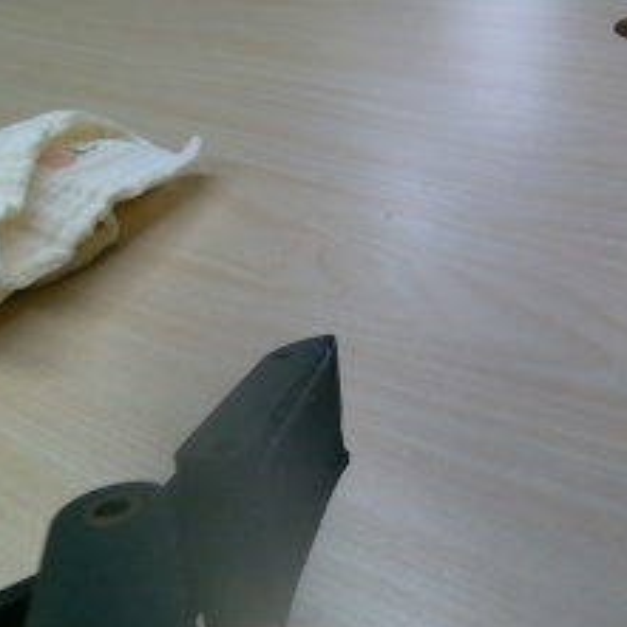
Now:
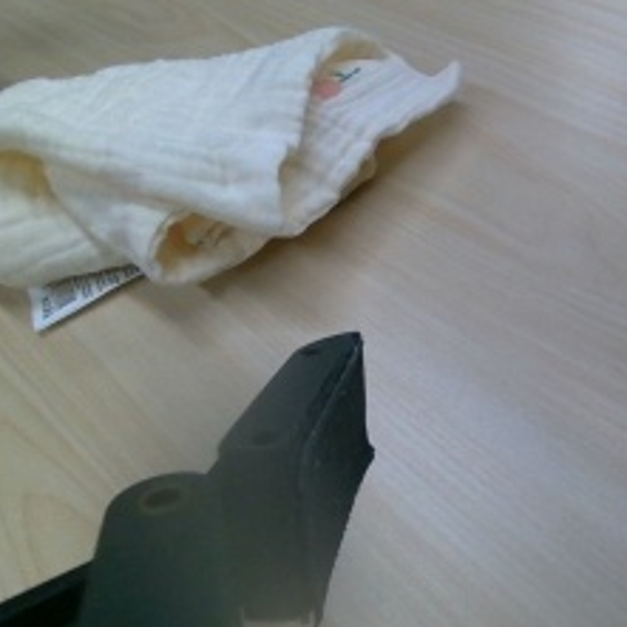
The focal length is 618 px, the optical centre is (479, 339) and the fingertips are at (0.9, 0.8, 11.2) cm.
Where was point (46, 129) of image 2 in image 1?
out of view
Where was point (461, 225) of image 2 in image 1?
[204, 270]
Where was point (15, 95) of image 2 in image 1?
out of view
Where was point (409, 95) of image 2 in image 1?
[148, 164]
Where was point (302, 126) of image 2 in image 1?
[26, 190]
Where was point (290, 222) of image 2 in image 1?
[13, 275]
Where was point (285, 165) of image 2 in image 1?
[7, 225]
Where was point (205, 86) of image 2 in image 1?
out of view
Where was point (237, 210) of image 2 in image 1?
out of view
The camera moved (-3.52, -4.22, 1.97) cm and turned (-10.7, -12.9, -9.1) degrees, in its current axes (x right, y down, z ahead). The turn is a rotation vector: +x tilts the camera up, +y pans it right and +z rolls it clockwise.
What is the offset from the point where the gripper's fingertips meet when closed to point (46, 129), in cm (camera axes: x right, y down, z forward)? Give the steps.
Same point in image 1: out of view, so can't triangulate
Depth ~ 20.3 cm
Right of the camera ~ -14.4 cm
Down from the camera ~ -7.0 cm
From the fingertips = (right, down, depth) - fingertips = (-14.4, -7.0, 20.3) - (0.9, 0.8, 11.2) = (-15.3, -7.8, 9.1) cm
Would closing now pinch that exact spot? no
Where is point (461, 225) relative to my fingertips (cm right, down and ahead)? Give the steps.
Same point in image 1: (204, 270)
Lens distortion: small
Without the rotation = (204, 270) rotated by (10.7, 12.9, 9.1) degrees = (372, 127)
Disparity in y = 127 - 225 = -98 px
Pixels from centre = 127 - 339 = -212 px
Depth = (focal length * move down - pixels from centre * move ahead) / disparity = (618 * (-4.22) - (-212) * 1.97) / (-98) = (-2607.96 - (-417.64)) / (-98) = -2190.32 / (-98) = 22.4 cm
Right of the camera = (x - centre x) * depth / focal length = (461 - 479) * 22.4 / 618 = -0.7 cm
Down from the camera = (y - centre y) * depth / focal length = (225 - 339) * 22.4 / 618 = -4.1 cm
From the fingertips = (right, down, depth) - fingertips = (-0.7, -4.1, 22.4) - (0.9, 0.8, 11.2) = (-1.6, -4.9, 11.2) cm
Would closing now pinch that exact spot? no
